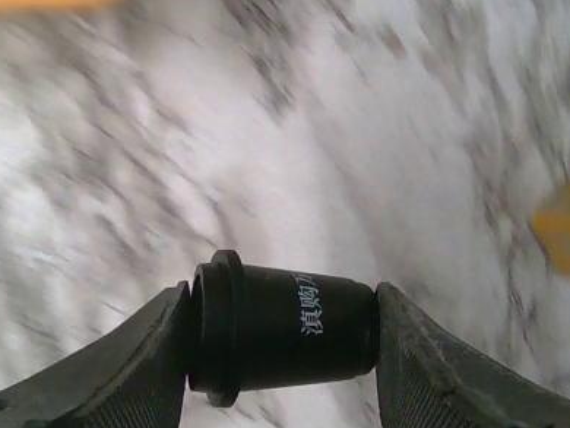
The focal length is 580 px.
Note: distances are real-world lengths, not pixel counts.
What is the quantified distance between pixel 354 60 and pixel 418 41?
35mm

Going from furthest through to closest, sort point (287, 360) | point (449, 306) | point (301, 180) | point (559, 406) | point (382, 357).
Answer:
point (449, 306) > point (301, 180) > point (287, 360) > point (382, 357) > point (559, 406)

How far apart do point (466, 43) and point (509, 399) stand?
0.251m

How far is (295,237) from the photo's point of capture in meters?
0.274

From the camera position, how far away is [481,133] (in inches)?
11.65

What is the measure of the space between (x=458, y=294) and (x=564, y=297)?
0.070 meters

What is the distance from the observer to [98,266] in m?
0.250

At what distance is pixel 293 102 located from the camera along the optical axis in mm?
268

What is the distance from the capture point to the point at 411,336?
0.343 feet

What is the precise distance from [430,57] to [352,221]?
89 mm

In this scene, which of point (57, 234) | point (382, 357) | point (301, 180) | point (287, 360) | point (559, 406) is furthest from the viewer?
point (301, 180)

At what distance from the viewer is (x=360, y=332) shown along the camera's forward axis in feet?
0.355

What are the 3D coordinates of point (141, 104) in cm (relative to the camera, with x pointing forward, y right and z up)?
(25.0, -6.2, 4.7)

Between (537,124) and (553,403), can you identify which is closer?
(553,403)

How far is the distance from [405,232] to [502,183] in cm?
6.1

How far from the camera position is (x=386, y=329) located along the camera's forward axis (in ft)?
0.404

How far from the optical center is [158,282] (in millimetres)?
258

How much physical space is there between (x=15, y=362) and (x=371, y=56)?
0.697ft

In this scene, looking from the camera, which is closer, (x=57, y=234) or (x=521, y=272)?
(x=57, y=234)

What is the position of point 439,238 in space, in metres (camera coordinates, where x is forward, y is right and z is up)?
(0.295, 0.079, -0.013)

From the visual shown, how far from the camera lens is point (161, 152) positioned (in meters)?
0.254

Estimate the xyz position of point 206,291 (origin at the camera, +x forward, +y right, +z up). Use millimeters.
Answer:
(128, -17, -17)

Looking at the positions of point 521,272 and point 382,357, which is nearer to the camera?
point 382,357
